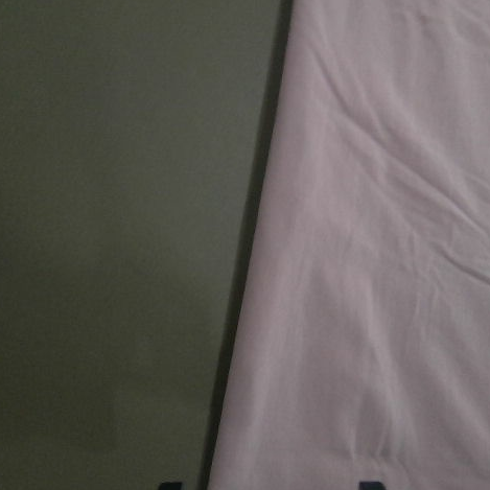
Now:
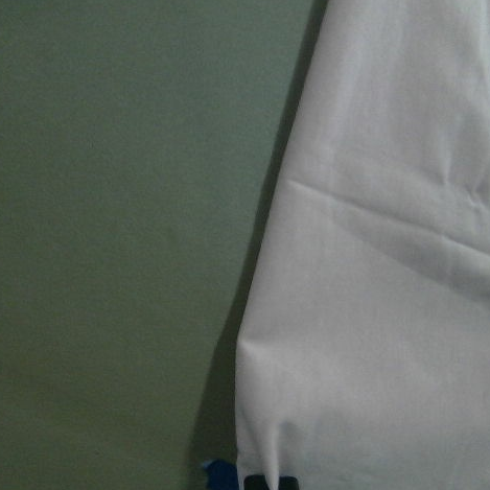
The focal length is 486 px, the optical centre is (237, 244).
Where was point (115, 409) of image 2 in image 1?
out of view
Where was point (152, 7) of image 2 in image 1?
[83, 386]
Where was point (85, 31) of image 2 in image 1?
[25, 425]
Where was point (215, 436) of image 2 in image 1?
out of view
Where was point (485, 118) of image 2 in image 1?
[380, 399]
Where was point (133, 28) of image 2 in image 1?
[68, 410]
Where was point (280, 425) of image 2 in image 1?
out of view
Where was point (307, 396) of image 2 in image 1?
out of view
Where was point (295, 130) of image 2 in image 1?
[219, 460]
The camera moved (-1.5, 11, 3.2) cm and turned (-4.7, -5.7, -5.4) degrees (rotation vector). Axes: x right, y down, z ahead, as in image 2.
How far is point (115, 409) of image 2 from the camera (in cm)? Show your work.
Match in image 1: out of view, so can't triangulate
Estimated depth: about 15.2 cm
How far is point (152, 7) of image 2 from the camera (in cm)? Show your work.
Match in image 1: (83, 386)
Lens distortion: small
With the camera's turn undone = (83, 386) rotated by (4.7, 5.7, 5.4) degrees = (127, 328)
Parallax in y = 328 - 7 = 321 px
Pixels from centre = 328 - 244 = 84 px
Depth = (focal length * move down - pixels from centre * move ahead) / parallax = (486 * 11 - 84 * 3.2) / 321 = (5346 - 268.8) / 321 = 5077.2 / 321 = 15.8 cm
